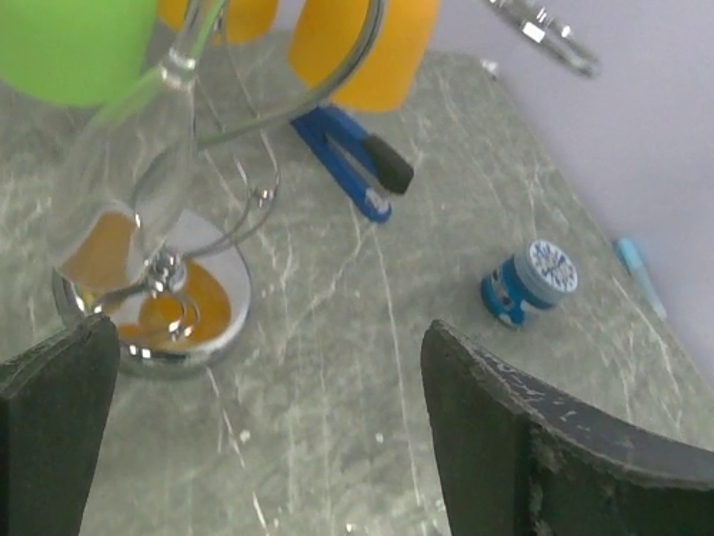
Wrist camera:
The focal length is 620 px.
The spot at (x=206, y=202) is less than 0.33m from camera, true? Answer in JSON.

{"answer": false}

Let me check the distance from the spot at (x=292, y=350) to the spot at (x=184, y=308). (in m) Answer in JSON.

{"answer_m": 0.096}

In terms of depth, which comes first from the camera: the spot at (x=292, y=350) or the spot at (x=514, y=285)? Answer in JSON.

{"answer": "spot at (x=292, y=350)"}

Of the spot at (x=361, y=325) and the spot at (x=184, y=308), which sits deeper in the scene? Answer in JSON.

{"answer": "spot at (x=361, y=325)"}

